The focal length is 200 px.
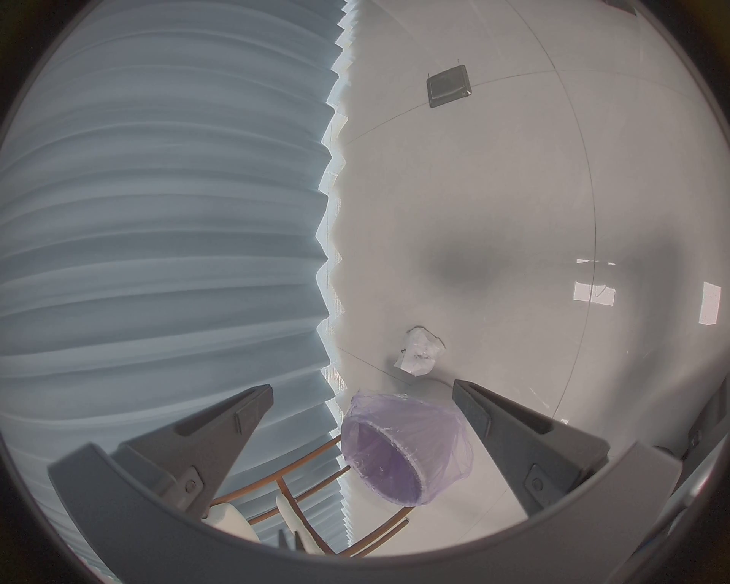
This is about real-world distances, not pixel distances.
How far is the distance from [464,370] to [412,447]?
0.232 metres

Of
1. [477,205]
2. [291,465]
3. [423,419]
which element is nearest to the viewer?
[423,419]

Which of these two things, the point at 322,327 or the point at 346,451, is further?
the point at 322,327

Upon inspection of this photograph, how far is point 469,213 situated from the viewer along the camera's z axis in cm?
37.0

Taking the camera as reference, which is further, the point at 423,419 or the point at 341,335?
the point at 341,335

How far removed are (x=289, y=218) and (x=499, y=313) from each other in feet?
2.225

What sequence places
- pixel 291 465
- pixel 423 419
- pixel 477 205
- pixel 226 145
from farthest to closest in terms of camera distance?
pixel 291 465, pixel 226 145, pixel 477 205, pixel 423 419

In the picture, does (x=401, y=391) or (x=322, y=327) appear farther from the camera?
(x=322, y=327)

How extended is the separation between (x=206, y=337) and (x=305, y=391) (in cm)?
45.3

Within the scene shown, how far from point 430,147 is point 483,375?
1.812ft

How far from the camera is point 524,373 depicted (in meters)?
0.312

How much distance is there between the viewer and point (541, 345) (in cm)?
28.8

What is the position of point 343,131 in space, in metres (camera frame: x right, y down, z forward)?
(-0.083, -0.609, 0.616)

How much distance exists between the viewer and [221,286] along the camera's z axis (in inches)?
21.27

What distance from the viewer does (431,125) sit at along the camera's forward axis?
38.6 centimetres

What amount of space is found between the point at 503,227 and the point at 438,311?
0.770 feet

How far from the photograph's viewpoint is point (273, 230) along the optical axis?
2.041 ft

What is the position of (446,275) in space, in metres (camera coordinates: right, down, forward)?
(0.188, -0.037, 0.429)

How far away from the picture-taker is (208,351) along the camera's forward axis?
1.734ft

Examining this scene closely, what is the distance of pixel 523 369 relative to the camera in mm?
313

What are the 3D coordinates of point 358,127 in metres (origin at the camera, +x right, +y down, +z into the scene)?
(-0.023, -0.572, 0.559)

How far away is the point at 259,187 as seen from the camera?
49.9 centimetres

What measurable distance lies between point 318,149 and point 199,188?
42.5 cm
